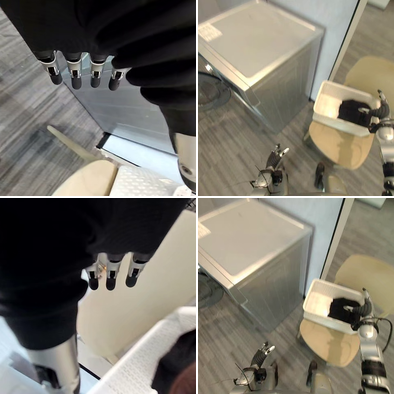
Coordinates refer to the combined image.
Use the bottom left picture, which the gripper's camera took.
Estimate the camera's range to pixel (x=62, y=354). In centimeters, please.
~6.4 cm
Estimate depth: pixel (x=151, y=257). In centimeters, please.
~9.5 cm
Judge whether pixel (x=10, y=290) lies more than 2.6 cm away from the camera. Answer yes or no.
Yes
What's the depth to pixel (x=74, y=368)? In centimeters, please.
~7.6 cm
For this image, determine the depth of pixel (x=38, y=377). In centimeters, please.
~6.9 cm
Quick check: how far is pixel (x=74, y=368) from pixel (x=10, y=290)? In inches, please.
~2.3 in
